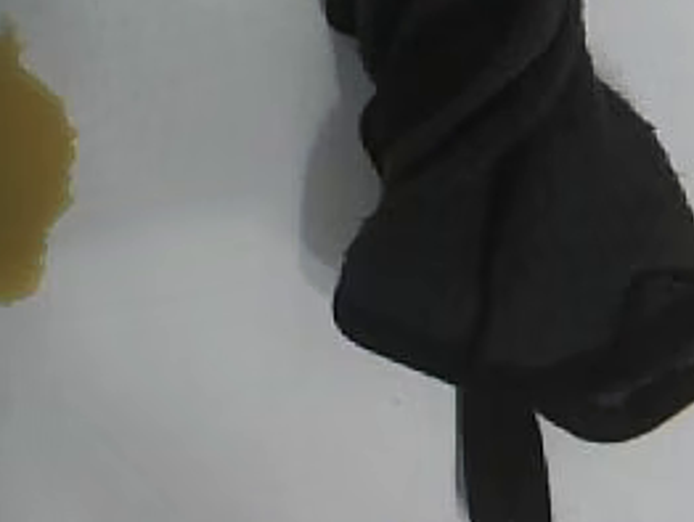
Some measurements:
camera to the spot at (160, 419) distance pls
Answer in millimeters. 289 millimeters
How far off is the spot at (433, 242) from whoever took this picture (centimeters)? 24.4 centimeters
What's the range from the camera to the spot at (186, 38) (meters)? 0.274 meters
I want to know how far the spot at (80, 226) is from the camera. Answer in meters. 0.284 meters
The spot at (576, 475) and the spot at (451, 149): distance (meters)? 0.077 meters
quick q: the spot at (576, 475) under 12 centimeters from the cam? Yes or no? No
